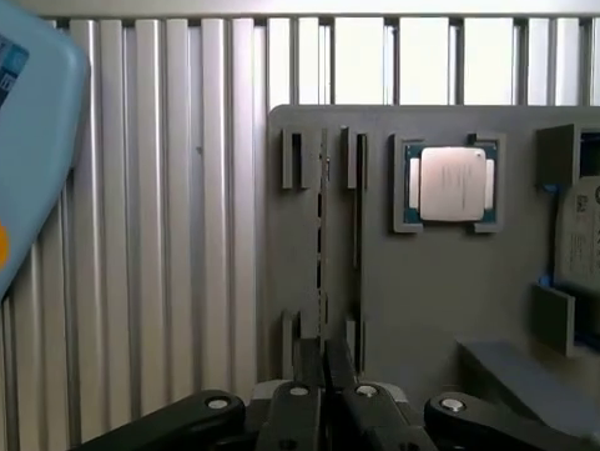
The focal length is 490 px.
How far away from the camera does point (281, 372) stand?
1.013 ft

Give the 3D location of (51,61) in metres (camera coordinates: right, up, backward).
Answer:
(-0.134, 0.088, -0.255)

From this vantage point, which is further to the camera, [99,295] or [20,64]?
[99,295]

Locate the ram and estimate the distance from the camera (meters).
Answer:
(319, 239), 0.298 meters

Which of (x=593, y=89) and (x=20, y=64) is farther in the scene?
(x=593, y=89)

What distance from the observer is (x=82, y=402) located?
12.06 inches

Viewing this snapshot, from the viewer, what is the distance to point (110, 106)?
0.968ft

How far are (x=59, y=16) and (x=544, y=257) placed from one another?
33.1 centimetres

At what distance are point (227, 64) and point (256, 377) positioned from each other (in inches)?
7.71

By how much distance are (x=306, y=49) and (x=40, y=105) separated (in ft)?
0.510

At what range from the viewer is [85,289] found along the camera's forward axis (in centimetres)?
30.2

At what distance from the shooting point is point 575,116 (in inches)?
11.72

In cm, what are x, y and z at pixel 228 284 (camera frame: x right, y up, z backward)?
(-4.4, -3.7, -30.6)

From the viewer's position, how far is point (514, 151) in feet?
0.977

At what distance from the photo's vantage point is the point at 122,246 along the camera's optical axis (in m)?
0.302

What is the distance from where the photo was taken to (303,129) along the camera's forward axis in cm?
26.9

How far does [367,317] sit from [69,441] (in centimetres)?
20.4
